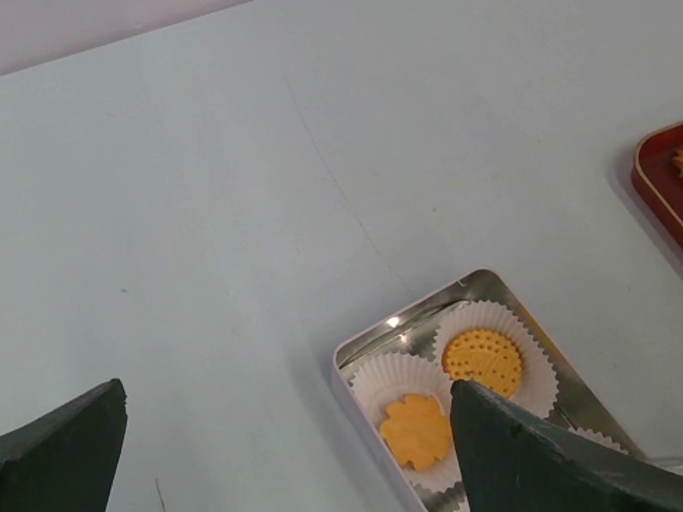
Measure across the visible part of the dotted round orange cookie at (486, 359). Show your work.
Actual size ≈ 4.8 cm
Opposite edges: (447, 346), (523, 371)
Size in the image = √((523 − 447)² + (371 − 346)²) = 80 px
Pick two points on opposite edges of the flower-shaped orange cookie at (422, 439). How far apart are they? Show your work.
Actual size ≈ 4.2 cm
Opposite edges: (397, 400), (437, 462)
Size in the image = √((437 − 397)² + (462 − 400)²) = 74 px
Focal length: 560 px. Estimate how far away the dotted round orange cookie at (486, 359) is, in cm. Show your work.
Depth = focal length × actual size / size in the image = 560 × 4.8 / 80 = 33.6 cm
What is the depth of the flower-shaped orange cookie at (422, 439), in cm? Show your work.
Depth = focal length × actual size / size in the image = 560 × 4.2 / 74 = 31.8 cm
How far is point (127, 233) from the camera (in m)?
0.403
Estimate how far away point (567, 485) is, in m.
0.085
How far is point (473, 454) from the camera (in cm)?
12.9
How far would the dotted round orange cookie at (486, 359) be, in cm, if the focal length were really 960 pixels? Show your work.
Depth = focal length × actual size / size in the image = 960 × 4.8 / 80 = 57.6 cm
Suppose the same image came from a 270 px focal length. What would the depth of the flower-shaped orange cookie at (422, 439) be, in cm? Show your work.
Depth = focal length × actual size / size in the image = 270 × 4.2 / 74 = 15.3 cm
